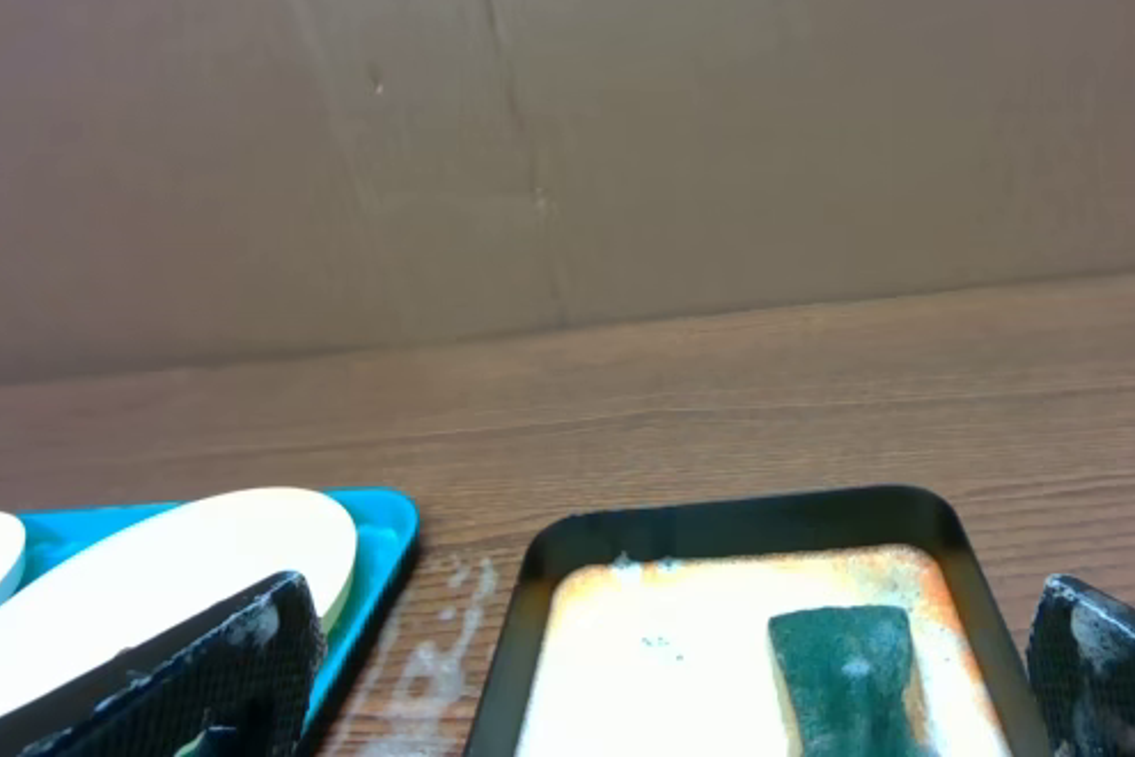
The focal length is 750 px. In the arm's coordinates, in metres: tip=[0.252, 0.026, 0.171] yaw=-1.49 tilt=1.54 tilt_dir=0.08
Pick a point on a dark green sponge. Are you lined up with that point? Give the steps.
Dark green sponge: pixel (842, 645)
Going straight down, the gripper lands: below the image
Error right in the image ≈ 0.040 m
Error up in the image ≈ 0.123 m
Image right, in the arm's axes = (cos(yaw), sin(yaw)) = (cos(-1.49), sin(-1.49)) = (0.081, -0.997)
Image up, in the arm's axes = (-sin(yaw), cos(yaw)) = (0.997, 0.081)
Move = error right · image right + error up · image up = 0.040 · (0.081, -0.997) + 0.123 · (0.997, 0.081) = (0.126, -0.030) m
New position = tip + move = (0.252, 0.026) + (0.126, -0.030) = (0.378, -0.004) m
Distance to move = √(0.126² + (-0.030)²) = 0.130 m
Lined up (within 0.02 m)? 0.130 ≥ 0.02, so no
